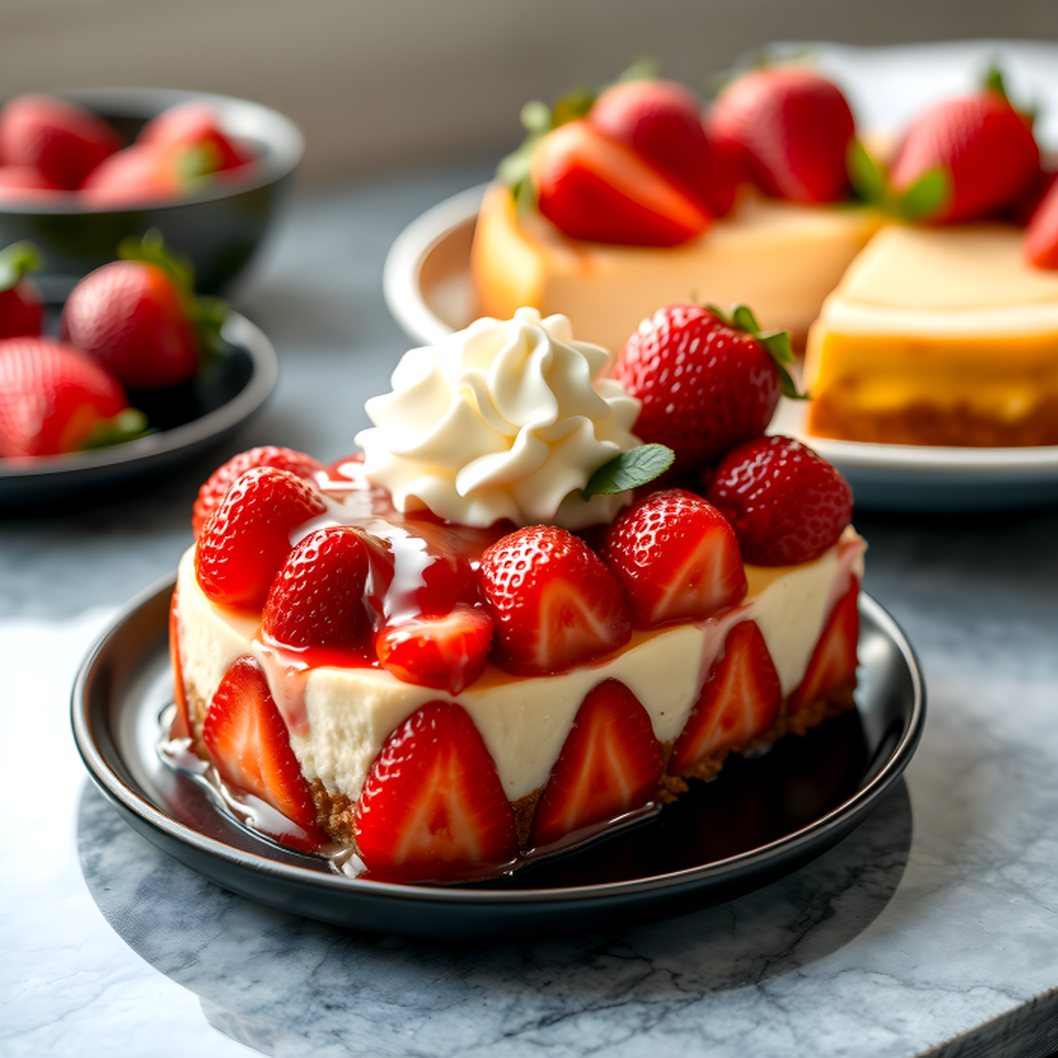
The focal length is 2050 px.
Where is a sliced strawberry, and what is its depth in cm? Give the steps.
Pixel: (260, 753)
Edge pixels: (224, 674), (306, 850)
Span in the image = √((306 − 224)² + (850 − 674)²) = 194 px
Physical span ≈ 3.7 cm
Distance from the camera = focal length × physical span / span in the image = 2050 × 3.7 / 194 = 39.1 cm
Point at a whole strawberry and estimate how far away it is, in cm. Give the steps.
Pixel: (700, 381)
Edge pixels: (617, 358), (777, 401)
Span in the image = √((777 − 617)² + (401 − 358)²) = 166 px
Physical span ≈ 3.5 cm
Distance from the camera = focal length × physical span / span in the image = 2050 × 3.5 / 166 = 43.2 cm
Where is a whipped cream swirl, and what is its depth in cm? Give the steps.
Pixel: (502, 426)
Edge pixels: (357, 442), (638, 411)
Span in the image = √((638 − 357)² + (442 − 411)²) = 283 px
Physical span ≈ 5.8 cm
Distance from the camera = focal length × physical span / span in the image = 2050 × 5.8 / 283 = 42.0 cm
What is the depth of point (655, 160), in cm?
63.7
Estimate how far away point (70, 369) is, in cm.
55.3
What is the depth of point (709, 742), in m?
0.42
